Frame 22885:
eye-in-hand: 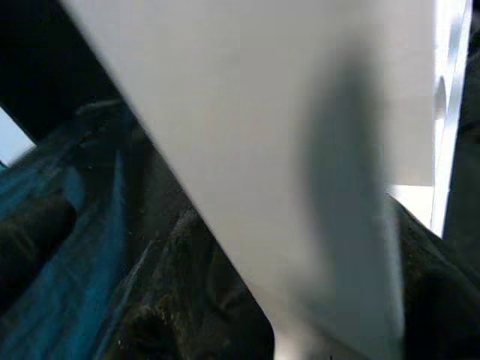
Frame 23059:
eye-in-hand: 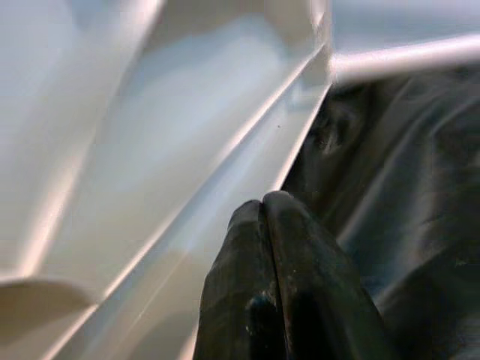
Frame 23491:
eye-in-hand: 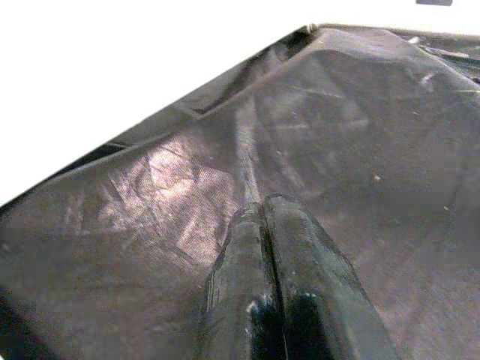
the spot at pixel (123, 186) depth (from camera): 4.9 in.
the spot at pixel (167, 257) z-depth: 4.4 in.
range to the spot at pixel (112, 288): 4.2 in.
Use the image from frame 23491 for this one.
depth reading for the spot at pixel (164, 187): 4.9 in.
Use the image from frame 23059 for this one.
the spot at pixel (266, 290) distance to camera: 2.4 in.
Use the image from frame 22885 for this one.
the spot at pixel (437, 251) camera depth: 2.5 in.
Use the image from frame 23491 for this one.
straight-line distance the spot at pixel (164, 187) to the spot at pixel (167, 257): 1.1 in.
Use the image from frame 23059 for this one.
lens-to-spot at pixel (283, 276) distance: 2.4 in.
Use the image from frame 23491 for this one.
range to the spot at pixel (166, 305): 4.0 in.
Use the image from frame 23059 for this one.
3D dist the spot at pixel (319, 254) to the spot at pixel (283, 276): 0.4 in.
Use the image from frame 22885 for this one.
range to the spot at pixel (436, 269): 2.3 in.
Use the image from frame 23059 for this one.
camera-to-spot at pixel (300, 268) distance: 2.4 in.
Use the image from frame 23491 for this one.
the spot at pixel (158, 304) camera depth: 4.0 in.
